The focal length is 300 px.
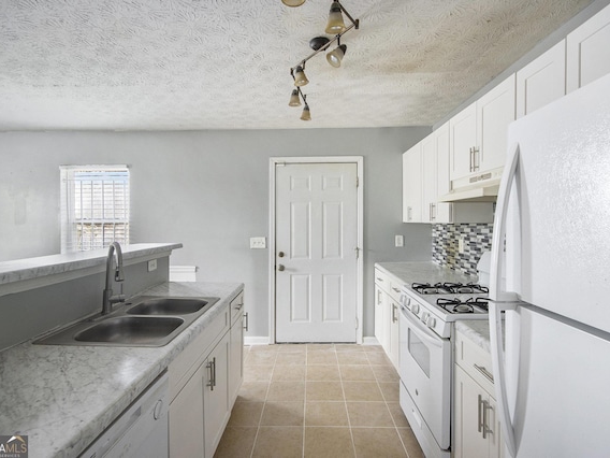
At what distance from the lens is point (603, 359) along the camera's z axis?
2.00ft

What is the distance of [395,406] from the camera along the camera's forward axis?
2.27 metres

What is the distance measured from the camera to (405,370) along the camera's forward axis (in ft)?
6.81

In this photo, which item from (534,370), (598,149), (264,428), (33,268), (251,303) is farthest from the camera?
(251,303)

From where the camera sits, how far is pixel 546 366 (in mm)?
749

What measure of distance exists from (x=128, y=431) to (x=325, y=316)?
8.98ft

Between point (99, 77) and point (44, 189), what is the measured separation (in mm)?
2097

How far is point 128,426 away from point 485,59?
265 cm

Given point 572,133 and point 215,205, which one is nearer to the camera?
point 572,133

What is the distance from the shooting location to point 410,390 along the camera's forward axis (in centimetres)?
195

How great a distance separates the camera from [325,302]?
3.42m

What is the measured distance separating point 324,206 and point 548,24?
88.7 inches

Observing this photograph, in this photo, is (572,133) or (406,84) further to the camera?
(406,84)

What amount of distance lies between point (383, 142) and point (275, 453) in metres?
3.02

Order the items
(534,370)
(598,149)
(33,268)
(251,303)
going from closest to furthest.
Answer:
(598,149) < (534,370) < (33,268) < (251,303)

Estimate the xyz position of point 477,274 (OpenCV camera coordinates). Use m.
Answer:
(1.47, 0.39, 2.60)

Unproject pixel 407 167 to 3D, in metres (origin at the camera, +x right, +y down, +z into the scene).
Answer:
(1.10, -0.66, 3.27)

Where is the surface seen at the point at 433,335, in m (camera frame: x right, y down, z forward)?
(0.67, 0.56, 1.60)

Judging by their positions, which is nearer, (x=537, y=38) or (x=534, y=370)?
(x=534, y=370)

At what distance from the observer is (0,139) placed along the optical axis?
352 centimetres

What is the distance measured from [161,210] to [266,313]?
5.56ft

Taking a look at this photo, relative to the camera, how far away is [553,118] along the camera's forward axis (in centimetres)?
76

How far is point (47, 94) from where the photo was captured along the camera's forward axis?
2539 millimetres
